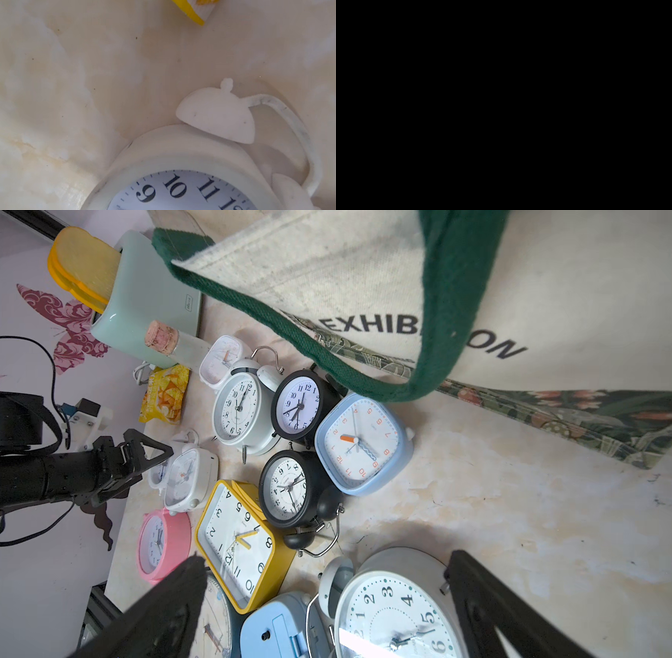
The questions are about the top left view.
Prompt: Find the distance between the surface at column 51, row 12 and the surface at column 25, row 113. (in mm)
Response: Somewhere around 49 millimetres.

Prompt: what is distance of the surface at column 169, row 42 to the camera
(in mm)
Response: Roughly 125 millimetres from the viewpoint.

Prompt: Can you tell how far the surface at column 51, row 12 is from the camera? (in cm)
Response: I'd say 12.8 centimetres.

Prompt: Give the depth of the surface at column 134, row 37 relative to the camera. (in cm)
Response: About 12.6 centimetres from the camera.

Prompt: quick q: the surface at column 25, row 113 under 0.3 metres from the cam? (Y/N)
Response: Y

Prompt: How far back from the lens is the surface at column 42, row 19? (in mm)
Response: The depth is 129 millimetres.

